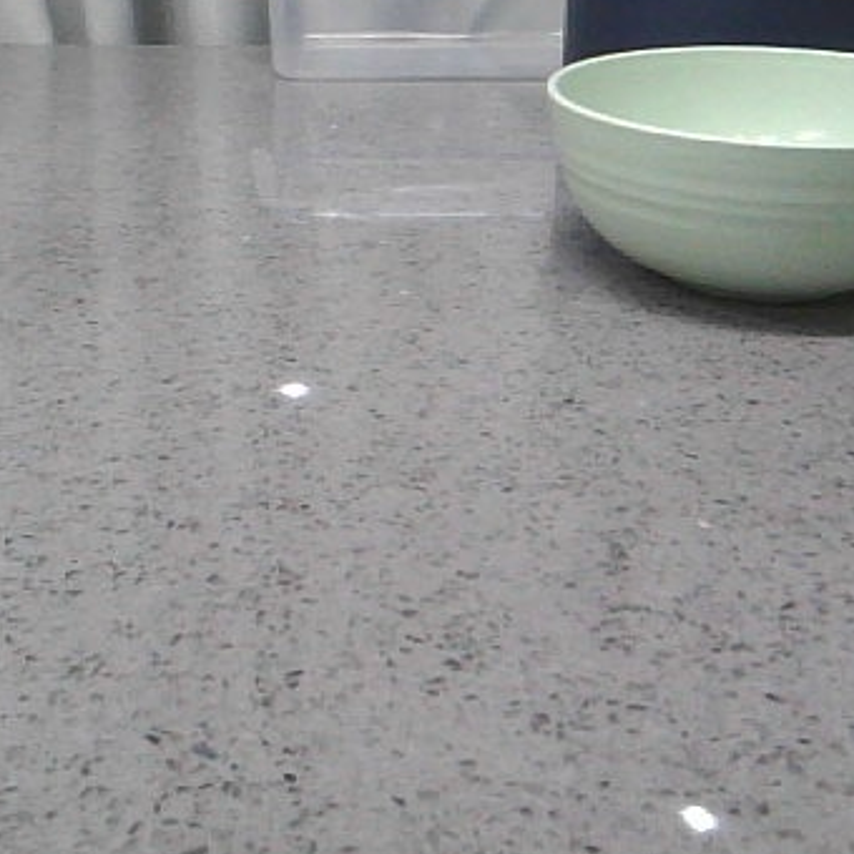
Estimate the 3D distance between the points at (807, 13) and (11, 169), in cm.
49.6
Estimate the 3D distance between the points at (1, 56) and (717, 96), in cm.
47.9
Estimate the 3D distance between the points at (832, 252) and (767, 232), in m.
0.019
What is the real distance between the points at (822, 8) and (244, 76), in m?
0.407
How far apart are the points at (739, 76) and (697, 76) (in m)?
0.015
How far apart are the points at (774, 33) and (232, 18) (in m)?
0.394
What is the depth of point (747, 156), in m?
0.314
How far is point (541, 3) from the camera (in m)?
0.758
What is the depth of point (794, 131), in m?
0.428
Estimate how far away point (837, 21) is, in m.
0.474
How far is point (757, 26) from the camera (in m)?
0.476
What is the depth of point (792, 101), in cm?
42.8
